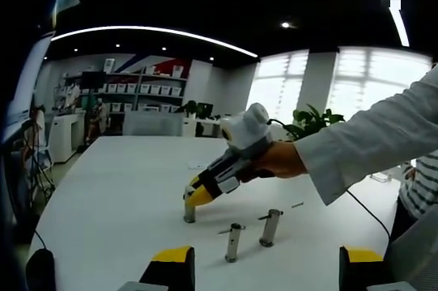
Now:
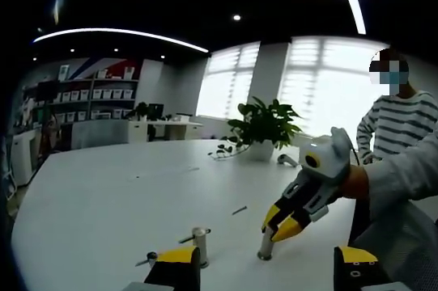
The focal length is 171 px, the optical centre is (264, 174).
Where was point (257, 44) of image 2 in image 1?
[306, 52]
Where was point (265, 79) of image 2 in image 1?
[314, 88]
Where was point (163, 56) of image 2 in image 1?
[212, 58]
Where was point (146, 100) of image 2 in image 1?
[196, 99]
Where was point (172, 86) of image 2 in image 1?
[222, 88]
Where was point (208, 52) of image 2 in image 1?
[257, 57]
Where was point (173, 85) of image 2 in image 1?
[223, 87]
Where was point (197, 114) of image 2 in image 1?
hidden
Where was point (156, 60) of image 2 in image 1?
[205, 61]
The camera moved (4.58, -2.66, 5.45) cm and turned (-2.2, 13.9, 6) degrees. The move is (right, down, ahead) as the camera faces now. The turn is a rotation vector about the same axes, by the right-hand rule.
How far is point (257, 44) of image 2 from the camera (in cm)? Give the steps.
In image 1: (306, 52)
Lens distortion: too large to triangulate
Estimated depth ~ 283.1 cm
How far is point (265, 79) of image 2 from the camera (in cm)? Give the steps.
In image 1: (314, 88)
Lens distortion: too large to triangulate
Estimated depth ~ 277.1 cm
